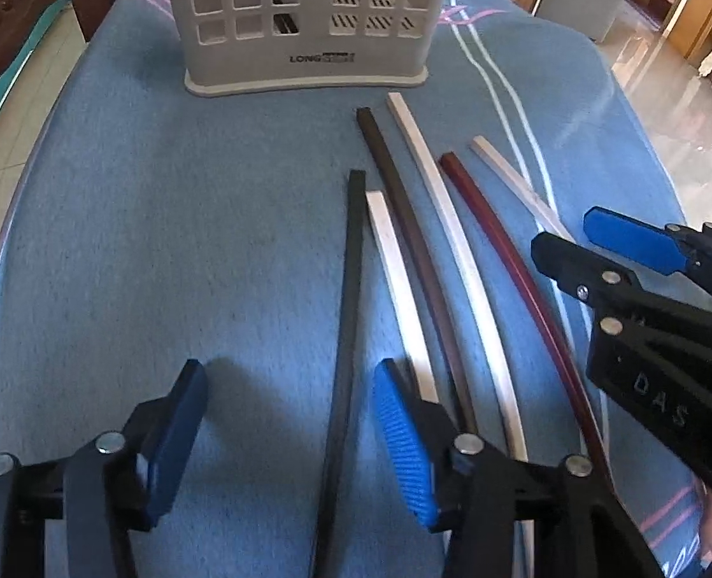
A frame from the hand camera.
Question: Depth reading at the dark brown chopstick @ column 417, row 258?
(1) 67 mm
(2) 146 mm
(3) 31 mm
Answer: 2

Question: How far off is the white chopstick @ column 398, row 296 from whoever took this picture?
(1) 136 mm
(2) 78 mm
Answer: 1

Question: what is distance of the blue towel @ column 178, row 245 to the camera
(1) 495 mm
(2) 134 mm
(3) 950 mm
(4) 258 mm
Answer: 2

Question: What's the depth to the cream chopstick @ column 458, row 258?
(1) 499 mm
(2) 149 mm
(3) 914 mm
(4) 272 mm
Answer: 2

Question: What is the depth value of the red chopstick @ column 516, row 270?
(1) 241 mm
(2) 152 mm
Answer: 2

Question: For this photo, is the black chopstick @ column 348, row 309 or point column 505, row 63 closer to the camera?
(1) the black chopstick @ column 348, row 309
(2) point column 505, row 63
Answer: 1

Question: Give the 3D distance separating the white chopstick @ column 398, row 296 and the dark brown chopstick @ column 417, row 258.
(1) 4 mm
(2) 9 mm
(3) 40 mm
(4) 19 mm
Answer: 4

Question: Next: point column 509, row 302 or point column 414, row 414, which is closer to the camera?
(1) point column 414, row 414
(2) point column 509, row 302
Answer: 1

